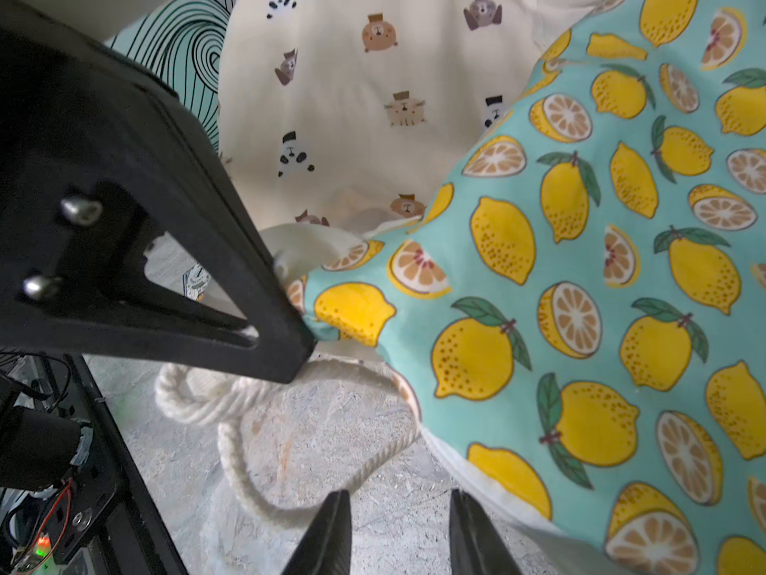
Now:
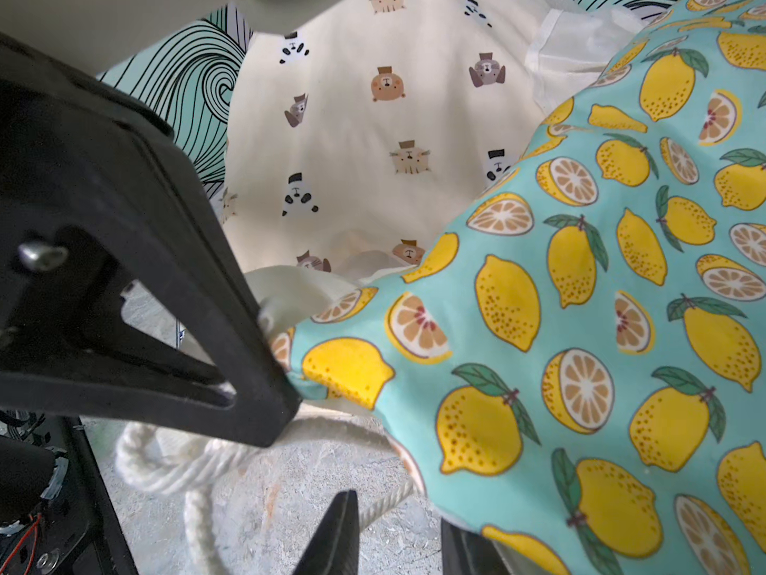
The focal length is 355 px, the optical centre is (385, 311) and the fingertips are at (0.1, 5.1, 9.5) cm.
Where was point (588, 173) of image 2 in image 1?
[582, 108]
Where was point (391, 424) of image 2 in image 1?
[391, 357]
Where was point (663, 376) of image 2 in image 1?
[642, 306]
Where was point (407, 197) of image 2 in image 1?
[403, 151]
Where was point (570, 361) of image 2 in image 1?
[561, 293]
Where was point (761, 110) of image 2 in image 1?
out of view
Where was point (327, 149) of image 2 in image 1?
[320, 106]
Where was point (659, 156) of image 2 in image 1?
[658, 84]
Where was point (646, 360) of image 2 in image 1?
[628, 292]
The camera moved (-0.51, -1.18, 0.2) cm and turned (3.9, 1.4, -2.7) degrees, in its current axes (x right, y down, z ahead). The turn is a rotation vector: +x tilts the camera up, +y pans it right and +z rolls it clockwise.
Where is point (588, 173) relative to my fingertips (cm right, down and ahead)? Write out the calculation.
Match in image 1: (582, 108)
Lens distortion: small, but non-square pixels can throw off triangulation
Estimated depth ≈ 12.1 cm
Right of the camera ≈ 6.9 cm
Down from the camera ≈ -4.4 cm
From the fingertips = (right, down, depth) - fingertips = (6.9, -4.4, 12.1) - (0.1, 5.1, 9.5) = (6.8, -9.5, 2.6) cm
Between the fingers? no
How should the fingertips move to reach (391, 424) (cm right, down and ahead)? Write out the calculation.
Match in image 1: (391, 357)
Lens distortion: small, but non-square pixels can throw off triangulation
Estimated depth ≈ 8.0 cm
Right of the camera = (x - centre x) · depth / focal length = (391 - 385) · 8.0 / 355 = 0.1 cm
Down from the camera = (y - centre y) · depth / focal length = (424 - 311) · 8.0 / 355 = 2.5 cm
From the fingertips = (right, down, depth) - fingertips = (0.1, 2.5, 8.0) - (0.1, 5.1, 9.5) = (0.0, -2.6, -1.5) cm
Between the fingers? no
